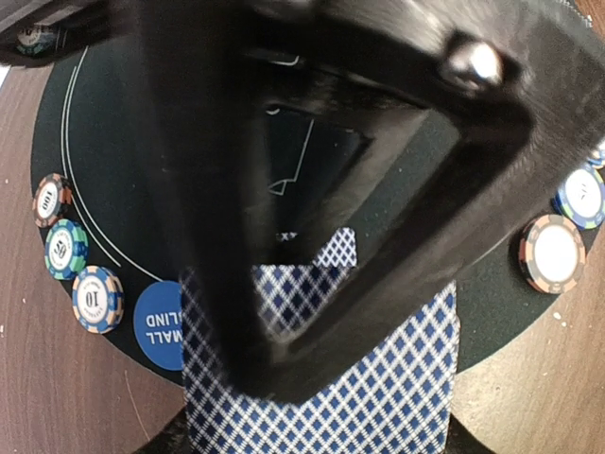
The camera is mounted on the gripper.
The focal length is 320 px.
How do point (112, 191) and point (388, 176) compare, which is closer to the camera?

Point (388, 176), I think.

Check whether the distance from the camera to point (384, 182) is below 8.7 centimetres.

no

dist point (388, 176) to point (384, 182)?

Roughly 0.4 centimetres.

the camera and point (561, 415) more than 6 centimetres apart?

yes

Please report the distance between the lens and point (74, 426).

The depth is 16.1 centimetres.

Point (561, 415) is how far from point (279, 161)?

roughly 21.5 centimetres

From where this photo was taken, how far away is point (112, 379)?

Looks like 16.1 centimetres.

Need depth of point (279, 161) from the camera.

It's 16.2 centimetres away.

